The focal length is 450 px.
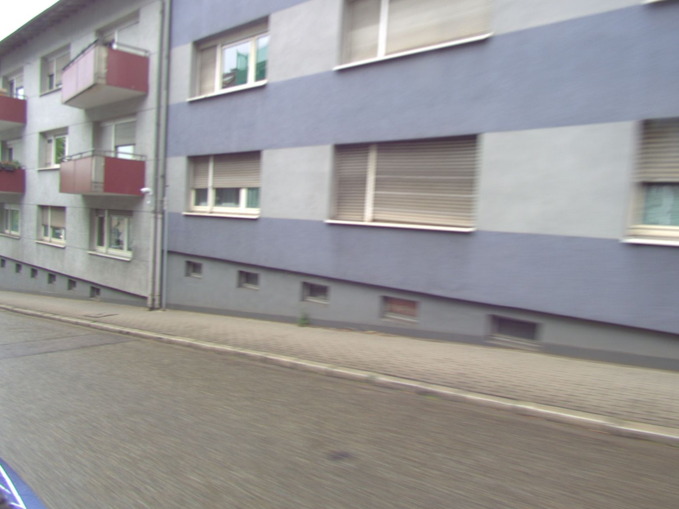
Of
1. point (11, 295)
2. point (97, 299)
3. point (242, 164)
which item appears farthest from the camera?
point (11, 295)

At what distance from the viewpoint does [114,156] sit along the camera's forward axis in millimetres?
14635

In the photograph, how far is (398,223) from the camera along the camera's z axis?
7746 millimetres

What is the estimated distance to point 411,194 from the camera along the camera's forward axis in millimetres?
7530

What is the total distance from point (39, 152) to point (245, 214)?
1286 centimetres

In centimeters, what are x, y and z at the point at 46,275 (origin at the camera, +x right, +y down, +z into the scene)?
(-1129, 79, 1798)

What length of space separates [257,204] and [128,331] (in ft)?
12.5

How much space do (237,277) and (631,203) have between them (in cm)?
793

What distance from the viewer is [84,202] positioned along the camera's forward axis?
1546 centimetres

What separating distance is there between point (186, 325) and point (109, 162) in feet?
17.6

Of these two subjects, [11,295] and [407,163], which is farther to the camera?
[11,295]

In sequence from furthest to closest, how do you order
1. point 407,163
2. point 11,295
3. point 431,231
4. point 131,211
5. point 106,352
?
point 11,295
point 131,211
point 106,352
point 407,163
point 431,231

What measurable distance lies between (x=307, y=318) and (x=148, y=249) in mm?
6180

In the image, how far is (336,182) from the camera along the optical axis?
8.61 meters

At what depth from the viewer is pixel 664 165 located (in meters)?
5.30

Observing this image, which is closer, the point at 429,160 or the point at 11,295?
the point at 429,160

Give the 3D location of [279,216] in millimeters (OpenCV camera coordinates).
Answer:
(-1244, -767, 9398)

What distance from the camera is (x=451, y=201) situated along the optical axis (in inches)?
276

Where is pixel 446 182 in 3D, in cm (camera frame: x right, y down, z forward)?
(173, -112, 713)

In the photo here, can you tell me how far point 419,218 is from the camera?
741 cm

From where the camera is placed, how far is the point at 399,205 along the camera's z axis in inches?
303

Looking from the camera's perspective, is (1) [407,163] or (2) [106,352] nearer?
(1) [407,163]

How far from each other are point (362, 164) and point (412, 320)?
9.39ft
